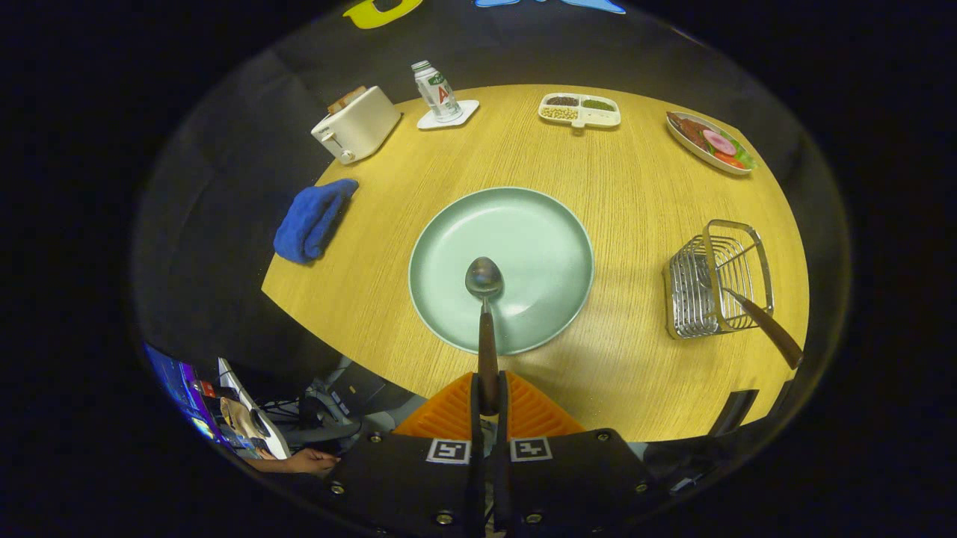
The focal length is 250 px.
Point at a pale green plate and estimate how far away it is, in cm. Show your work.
Pixel: (546, 224)
Opposite edges: (408, 271), (594, 271)
Size in the image = 594 - 408 = 186 px
Actual size: about 19.7 cm
Depth = focal length * actual size / size in the image = 250 * 19.7 / 186 = 26.5 cm
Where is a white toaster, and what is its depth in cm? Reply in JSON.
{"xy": [356, 124], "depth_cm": 36.7}
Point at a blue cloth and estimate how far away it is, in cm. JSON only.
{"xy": [312, 219], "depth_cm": 33.1}
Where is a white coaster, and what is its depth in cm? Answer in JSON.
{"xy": [466, 113], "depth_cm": 42.0}
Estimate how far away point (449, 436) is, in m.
0.075
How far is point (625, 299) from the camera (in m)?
0.217
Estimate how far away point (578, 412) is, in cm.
18.6
